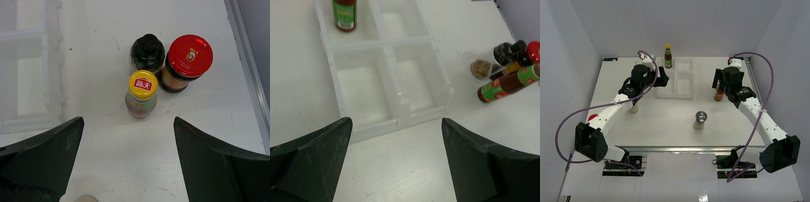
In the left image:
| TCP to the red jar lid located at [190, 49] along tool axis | 5.3 in. |
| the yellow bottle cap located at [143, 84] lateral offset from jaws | Right 0.6 in. |
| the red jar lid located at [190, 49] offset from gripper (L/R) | Right 3.4 in. |
